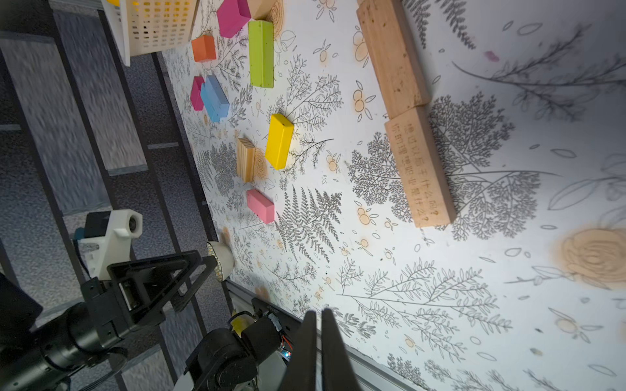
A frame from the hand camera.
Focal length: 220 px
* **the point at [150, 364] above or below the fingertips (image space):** below
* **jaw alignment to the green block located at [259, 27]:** left 6.3 cm, then up 13.5 cm
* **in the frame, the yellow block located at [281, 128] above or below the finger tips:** above
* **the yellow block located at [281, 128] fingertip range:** 20.3 cm
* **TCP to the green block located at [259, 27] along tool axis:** 22.4 cm
